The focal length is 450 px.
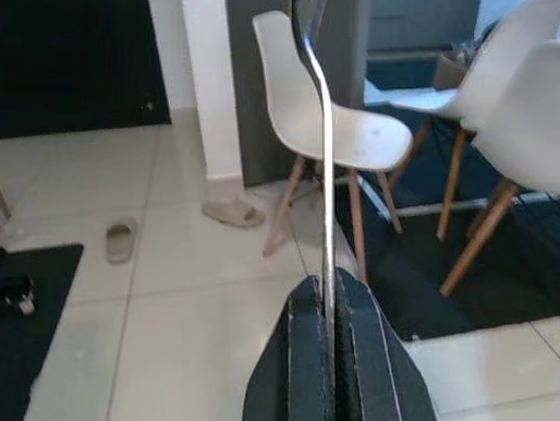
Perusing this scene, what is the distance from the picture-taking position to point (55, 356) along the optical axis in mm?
1103

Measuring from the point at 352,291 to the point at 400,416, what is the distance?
2.9 cm

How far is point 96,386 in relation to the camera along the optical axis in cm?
102.3

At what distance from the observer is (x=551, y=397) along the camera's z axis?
937 millimetres

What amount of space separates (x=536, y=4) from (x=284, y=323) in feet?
4.220

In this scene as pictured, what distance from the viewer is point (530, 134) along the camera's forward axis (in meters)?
0.930

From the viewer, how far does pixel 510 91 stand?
3.008 ft

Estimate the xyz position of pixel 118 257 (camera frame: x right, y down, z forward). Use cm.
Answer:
(-51.0, 14.9, 141.2)

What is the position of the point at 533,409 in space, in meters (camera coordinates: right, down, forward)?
(0.534, 0.419, 0.918)

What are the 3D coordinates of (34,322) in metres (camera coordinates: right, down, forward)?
(-0.661, 0.301, 1.198)

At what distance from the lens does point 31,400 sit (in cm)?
99.8

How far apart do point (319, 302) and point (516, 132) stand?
3.328ft

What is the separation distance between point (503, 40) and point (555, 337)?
0.743 meters

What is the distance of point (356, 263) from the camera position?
4.406 feet

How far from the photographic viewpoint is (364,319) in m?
0.083

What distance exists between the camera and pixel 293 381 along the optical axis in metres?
0.070
